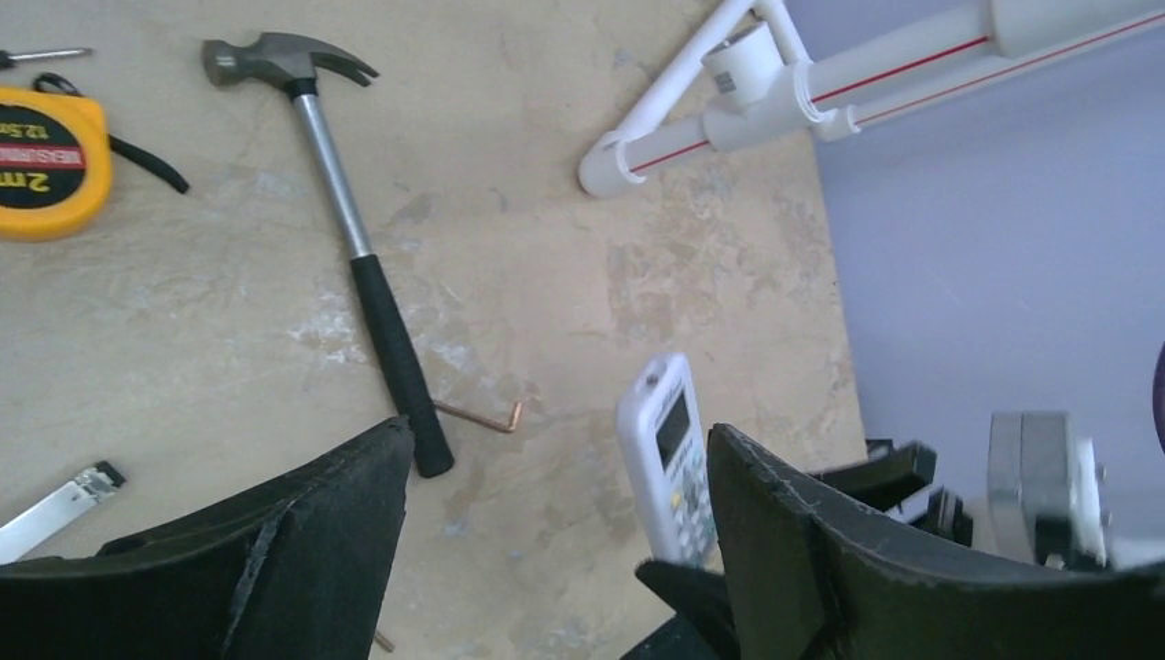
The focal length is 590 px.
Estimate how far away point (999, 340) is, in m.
0.658
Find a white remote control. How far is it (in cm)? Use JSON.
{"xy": [657, 415], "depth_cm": 23.4}
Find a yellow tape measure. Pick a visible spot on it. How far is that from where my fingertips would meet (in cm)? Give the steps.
Where the fingertips would meet: pixel (559, 432), depth ≈ 14.8 cm
Yellow tape measure: pixel (54, 138), depth ≈ 22.8 cm
Forward = object depth - fingertip depth = 22.8 - 14.8 = 8.0 cm
Right of the fingertips ≈ -20.1 cm
Down from the fingertips ≈ -10.1 cm
Straight-line distance = √(forward² + right² + down²) = √(8.0² + (-20.1)² + (-10.1)²) = 23.9 cm
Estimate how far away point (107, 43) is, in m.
0.258
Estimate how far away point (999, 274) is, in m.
0.647
